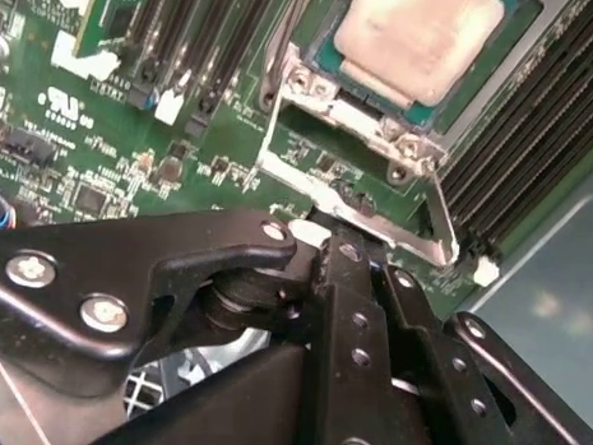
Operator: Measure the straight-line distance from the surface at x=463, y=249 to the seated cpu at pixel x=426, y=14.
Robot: 8.8 cm.
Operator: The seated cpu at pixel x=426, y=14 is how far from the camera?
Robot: 15.9 cm.
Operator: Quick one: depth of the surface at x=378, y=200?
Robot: 20.3 cm.
